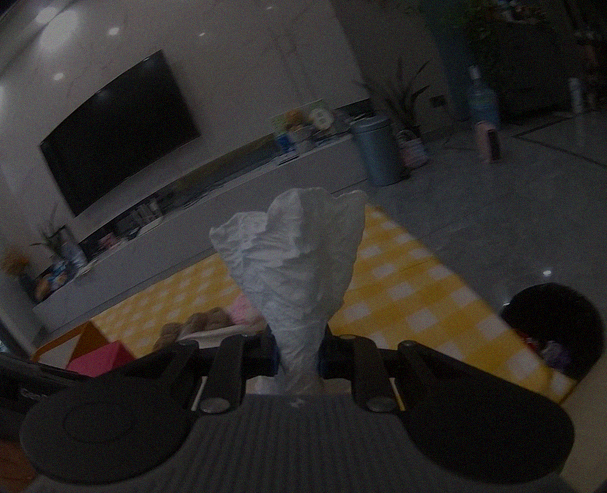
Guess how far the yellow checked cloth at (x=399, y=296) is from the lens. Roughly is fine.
0.3 m.
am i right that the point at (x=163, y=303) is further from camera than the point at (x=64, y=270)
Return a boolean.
False
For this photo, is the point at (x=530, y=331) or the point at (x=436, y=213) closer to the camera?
The point at (x=530, y=331).
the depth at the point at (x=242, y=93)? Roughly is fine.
1.6 m.
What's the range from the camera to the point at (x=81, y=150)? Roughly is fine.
1.4 m.
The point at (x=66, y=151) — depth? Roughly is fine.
1.4 m.
